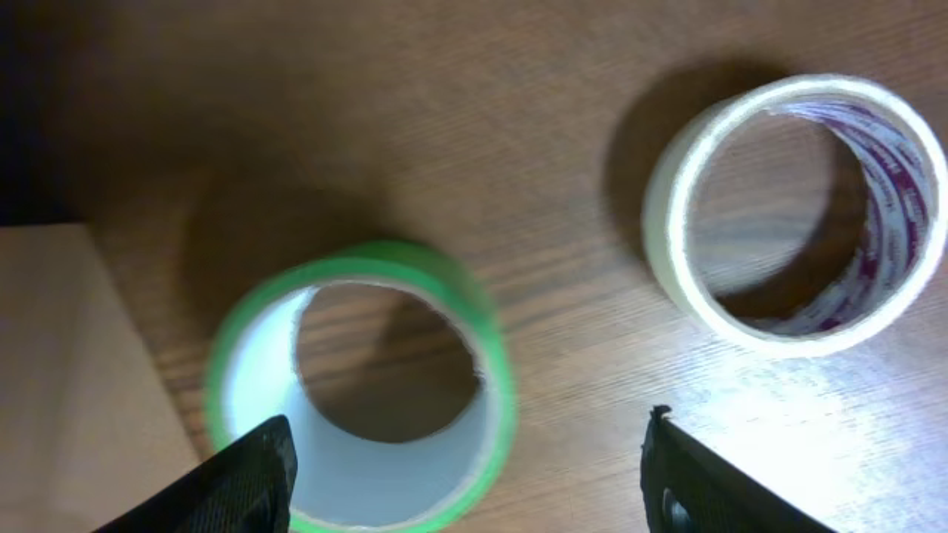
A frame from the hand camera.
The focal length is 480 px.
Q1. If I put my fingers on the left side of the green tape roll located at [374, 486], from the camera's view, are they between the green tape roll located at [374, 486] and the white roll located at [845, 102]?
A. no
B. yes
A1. A

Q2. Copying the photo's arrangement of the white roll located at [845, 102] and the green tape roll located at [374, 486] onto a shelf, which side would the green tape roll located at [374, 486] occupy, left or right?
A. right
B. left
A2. B

